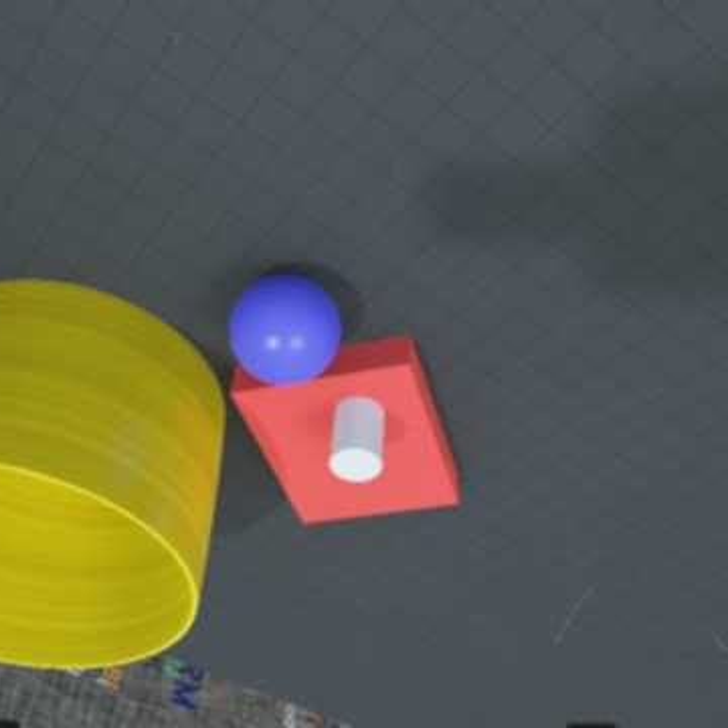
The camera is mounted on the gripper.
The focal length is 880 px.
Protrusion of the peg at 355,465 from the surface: 2.2cm
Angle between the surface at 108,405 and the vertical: 2 deg
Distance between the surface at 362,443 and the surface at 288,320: 5.0cm
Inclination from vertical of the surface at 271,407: 90 deg
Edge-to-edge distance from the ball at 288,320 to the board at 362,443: 1.0cm
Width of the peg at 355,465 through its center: 1.6cm
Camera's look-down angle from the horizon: 45 deg
